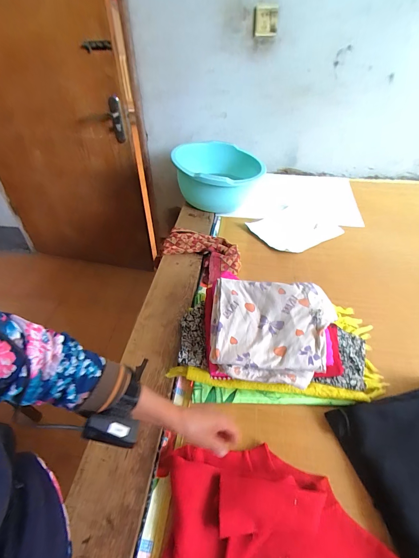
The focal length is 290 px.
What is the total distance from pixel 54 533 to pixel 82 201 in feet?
5.23

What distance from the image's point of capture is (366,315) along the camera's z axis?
2.635 feet

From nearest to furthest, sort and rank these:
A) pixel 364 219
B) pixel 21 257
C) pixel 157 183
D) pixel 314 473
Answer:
pixel 314 473
pixel 364 219
pixel 157 183
pixel 21 257

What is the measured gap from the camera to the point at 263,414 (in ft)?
1.98

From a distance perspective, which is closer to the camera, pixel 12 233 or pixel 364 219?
pixel 364 219

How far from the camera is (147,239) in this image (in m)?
1.79

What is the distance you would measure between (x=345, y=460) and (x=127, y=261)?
1634 mm

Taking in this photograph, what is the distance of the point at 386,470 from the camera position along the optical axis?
504 mm

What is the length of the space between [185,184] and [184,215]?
126 mm

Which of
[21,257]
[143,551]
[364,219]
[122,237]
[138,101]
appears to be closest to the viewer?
[143,551]

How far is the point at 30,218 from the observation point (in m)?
1.80

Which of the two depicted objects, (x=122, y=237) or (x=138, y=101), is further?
(x=122, y=237)

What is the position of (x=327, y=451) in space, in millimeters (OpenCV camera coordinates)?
(227, 332, 555)

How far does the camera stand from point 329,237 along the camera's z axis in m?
1.09

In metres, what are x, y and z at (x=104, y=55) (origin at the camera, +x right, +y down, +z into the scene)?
(-0.415, -0.881, 1.133)

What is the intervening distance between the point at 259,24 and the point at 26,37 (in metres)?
0.95

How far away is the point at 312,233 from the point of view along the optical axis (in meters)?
1.11

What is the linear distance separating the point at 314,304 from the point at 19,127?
1.61m

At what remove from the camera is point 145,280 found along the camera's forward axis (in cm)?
190.4

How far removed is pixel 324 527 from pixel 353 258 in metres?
0.77

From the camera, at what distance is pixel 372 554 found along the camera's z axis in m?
0.44

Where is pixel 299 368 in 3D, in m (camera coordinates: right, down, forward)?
(0.177, 0.178, 0.567)

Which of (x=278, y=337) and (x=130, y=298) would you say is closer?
(x=278, y=337)
